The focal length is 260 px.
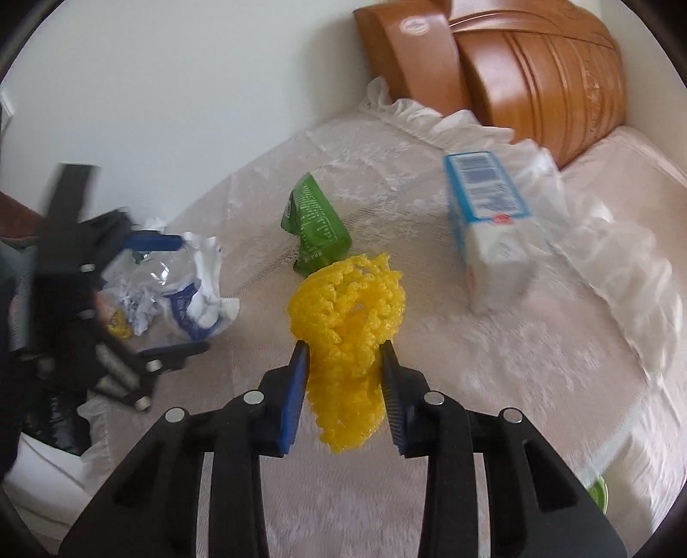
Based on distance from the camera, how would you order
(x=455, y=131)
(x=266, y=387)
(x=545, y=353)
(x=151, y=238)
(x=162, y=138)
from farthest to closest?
1. (x=162, y=138)
2. (x=455, y=131)
3. (x=151, y=238)
4. (x=545, y=353)
5. (x=266, y=387)

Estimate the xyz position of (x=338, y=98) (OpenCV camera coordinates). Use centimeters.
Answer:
(-0.8, -34.4, 40.9)

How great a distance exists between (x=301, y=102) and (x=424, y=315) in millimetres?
425

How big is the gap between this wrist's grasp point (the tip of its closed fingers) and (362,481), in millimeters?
96

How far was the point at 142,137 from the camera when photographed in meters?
0.310

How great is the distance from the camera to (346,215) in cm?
26.0

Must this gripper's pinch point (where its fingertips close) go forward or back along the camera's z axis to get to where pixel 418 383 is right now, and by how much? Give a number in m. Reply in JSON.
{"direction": "back", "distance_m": 0.043}

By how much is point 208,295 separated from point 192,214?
279 millimetres

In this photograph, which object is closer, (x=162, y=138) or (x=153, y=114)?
(x=153, y=114)

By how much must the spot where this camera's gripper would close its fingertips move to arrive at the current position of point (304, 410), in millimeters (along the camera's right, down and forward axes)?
(-29, 56, 47)

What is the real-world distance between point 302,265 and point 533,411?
21.5 centimetres

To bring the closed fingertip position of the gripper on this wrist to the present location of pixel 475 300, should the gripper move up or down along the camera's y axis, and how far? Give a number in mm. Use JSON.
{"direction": "up", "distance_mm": 25}

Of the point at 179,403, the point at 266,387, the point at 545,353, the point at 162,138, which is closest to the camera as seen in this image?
the point at 266,387

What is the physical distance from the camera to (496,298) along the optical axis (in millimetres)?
149

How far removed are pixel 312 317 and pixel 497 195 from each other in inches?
5.31

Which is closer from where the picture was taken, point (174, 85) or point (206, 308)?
point (206, 308)

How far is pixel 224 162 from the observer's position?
41.6 cm

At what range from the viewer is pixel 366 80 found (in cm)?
39.5

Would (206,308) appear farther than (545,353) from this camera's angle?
Yes

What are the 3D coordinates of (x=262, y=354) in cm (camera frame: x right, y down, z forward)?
(-6.8, 6.1, 21.2)

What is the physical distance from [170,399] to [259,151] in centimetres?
42.5

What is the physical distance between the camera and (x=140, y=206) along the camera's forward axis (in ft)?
1.275

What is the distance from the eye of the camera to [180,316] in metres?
0.233

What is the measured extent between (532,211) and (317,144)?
320 mm

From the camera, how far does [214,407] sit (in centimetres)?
19.9

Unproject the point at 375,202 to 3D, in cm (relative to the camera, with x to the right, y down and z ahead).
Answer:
(3.2, -8.1, 25.7)

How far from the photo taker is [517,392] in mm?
135
